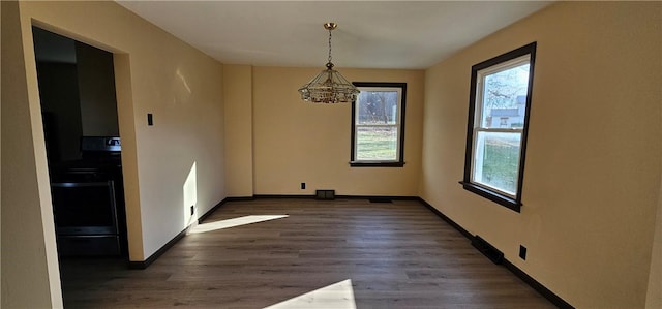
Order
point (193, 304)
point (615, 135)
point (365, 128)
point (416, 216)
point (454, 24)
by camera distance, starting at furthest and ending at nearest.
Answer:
point (365, 128) → point (416, 216) → point (454, 24) → point (193, 304) → point (615, 135)

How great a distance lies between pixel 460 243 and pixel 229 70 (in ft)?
14.0

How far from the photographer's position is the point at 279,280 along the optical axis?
2410mm

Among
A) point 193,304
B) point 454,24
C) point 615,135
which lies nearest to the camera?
point 615,135

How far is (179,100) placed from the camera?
3160 mm

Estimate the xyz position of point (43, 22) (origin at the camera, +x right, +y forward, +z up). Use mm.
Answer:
(-1686, 1616, 778)

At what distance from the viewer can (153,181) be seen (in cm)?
267

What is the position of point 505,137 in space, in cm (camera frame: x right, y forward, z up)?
(177, 279, 17)

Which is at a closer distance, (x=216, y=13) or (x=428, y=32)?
(x=216, y=13)

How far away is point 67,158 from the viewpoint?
172 inches

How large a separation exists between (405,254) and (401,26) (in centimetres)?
231

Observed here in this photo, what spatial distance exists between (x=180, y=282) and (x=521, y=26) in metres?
3.76

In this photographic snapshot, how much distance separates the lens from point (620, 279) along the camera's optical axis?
1.66 m

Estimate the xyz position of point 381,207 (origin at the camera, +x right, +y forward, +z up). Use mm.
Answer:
(839, 4602, -882)

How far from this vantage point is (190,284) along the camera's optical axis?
234 cm

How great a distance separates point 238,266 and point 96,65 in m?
2.62

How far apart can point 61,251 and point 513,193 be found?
4.42m

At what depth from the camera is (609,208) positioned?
67.5 inches

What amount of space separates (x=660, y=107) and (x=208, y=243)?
12.5 ft

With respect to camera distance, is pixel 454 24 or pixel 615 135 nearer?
pixel 615 135

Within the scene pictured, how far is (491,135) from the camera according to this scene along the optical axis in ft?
9.93

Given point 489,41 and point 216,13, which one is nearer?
point 216,13

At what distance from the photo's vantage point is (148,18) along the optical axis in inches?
98.7
